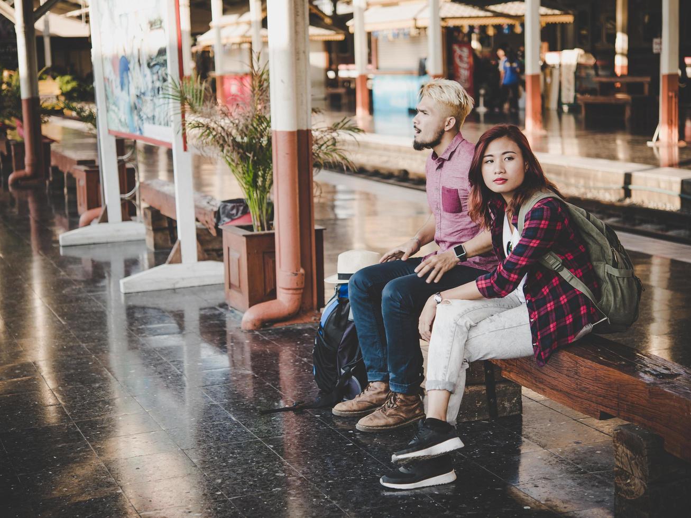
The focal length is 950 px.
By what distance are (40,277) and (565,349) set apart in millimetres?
4847

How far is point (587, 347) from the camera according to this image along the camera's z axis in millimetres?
3066

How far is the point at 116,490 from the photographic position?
321 centimetres

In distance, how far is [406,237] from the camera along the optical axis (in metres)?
8.23

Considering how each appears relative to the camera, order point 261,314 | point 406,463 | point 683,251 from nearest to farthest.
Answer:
point 406,463 → point 261,314 → point 683,251

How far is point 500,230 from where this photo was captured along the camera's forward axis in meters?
3.41

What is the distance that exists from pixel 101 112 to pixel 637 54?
56.6ft

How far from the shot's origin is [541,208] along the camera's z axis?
3035 mm

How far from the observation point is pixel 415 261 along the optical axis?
3822 millimetres

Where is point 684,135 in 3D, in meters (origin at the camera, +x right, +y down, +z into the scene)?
(4.95, -1.81, 13.93)

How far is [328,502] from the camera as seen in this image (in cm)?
308

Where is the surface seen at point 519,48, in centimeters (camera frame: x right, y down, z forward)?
(512, -619, 2809)

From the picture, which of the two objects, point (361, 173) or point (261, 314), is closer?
point (261, 314)

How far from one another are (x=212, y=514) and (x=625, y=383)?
4.38 ft

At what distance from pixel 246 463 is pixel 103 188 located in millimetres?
5439

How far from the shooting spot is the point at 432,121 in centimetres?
368

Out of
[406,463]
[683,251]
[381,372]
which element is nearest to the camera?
[406,463]

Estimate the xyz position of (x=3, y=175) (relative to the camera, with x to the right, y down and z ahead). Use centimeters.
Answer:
(-519, -127, 1448)

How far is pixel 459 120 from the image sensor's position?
3.71 metres

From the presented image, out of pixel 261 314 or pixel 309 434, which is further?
pixel 261 314

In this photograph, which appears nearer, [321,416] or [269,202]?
[321,416]

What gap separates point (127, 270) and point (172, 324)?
1774mm

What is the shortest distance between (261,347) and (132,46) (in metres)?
2.85
